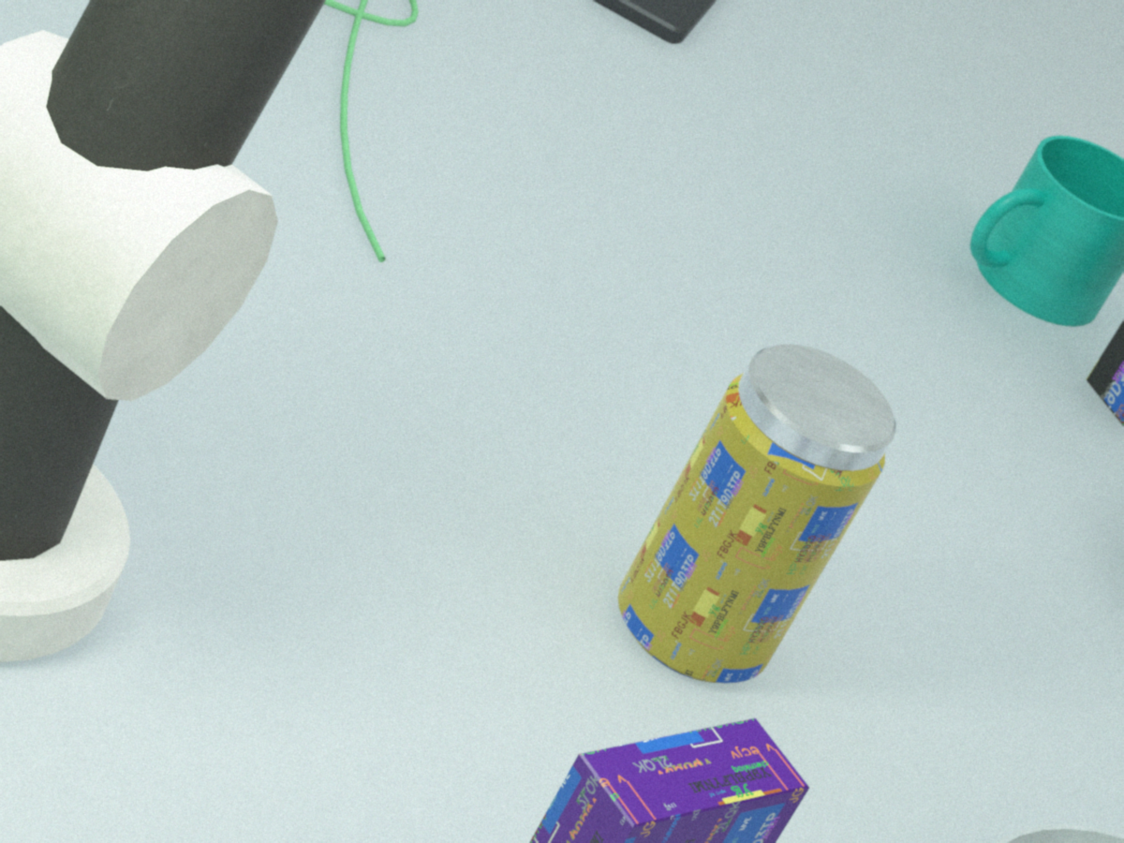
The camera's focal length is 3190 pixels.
Please report the distance between the lens and the jar @ x=757, y=513. Tell me briefly. -> The jar @ x=757, y=513 lies at roughly 1.45 metres from the camera.
What's the camera's distance to the mug @ x=1057, y=233? Answer in a sentence. -> Judging by eye, the mug @ x=1057, y=233 is 1.89 metres from the camera.
For this image, determine the depth of pixel x=501, y=263. Tell me briefly. -> Measured from the camera, pixel x=501, y=263 is 1.73 metres away.
What's the depth of pixel x=721, y=5 in this frame? Tell me briefly. -> The range from the camera to pixel x=721, y=5 is 2.07 metres.
If you measured straight from the mug @ x=1057, y=233 to pixel x=738, y=402 with a ruler, what would you get? Answer in a sentence. -> The real-world distance between the mug @ x=1057, y=233 and pixel x=738, y=402 is approximately 0.49 metres.
